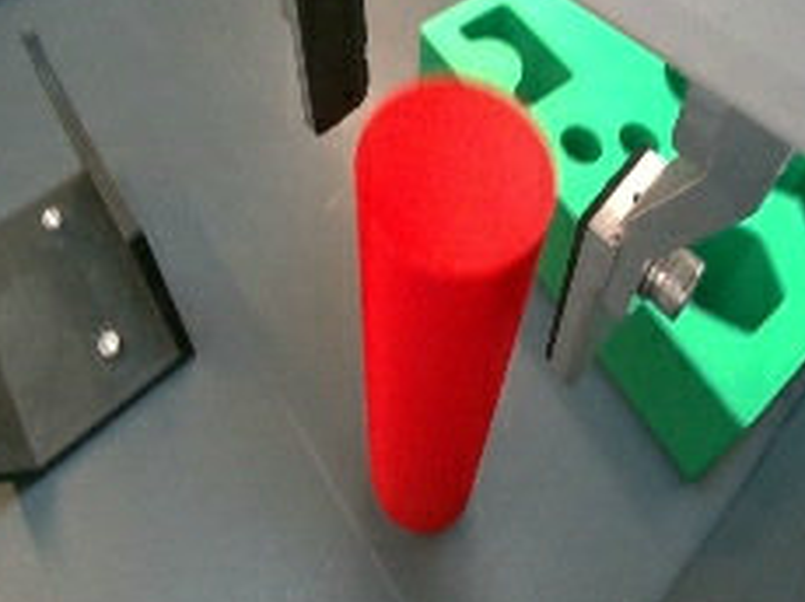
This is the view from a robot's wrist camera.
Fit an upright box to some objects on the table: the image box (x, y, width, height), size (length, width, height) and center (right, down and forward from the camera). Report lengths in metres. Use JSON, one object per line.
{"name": "red cylinder", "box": [357, 80, 199, 452], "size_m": [0.047, 0.046, 0.151], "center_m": [0.011, 0.020, 0.195]}

